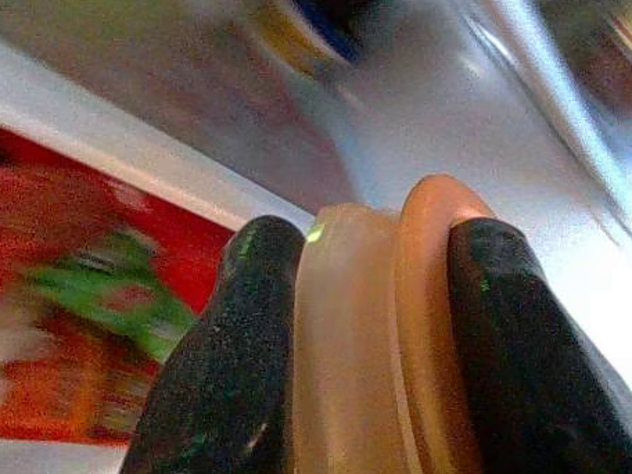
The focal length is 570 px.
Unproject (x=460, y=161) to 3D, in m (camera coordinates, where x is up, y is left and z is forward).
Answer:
(0.052, -0.100, 0.388)

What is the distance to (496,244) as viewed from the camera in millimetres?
82

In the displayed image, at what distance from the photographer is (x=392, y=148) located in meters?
0.410

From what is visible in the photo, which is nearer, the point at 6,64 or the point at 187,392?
the point at 187,392

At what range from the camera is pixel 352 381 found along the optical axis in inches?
2.77

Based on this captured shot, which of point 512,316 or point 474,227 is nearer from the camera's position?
point 512,316

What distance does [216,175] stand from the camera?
0.815 ft

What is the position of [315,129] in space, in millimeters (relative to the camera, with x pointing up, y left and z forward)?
(74, 1, 390)

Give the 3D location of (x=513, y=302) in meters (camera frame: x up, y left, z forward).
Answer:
(-0.008, -0.024, 0.068)

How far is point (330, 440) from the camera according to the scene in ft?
0.222

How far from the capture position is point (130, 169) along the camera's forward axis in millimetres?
202

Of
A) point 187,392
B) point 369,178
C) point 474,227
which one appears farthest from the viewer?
point 369,178

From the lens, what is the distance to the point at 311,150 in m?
0.373

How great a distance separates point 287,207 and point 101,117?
4.14 inches

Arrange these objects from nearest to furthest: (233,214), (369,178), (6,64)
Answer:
1. (6,64)
2. (233,214)
3. (369,178)

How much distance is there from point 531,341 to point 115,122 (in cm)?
18.8

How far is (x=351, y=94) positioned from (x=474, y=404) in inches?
13.72

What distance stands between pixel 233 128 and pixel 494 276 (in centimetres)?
24.6

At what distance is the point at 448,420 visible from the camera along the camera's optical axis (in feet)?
0.217

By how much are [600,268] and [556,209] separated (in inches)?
1.73

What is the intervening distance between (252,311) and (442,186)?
0.163ft

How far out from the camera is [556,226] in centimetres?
34.3
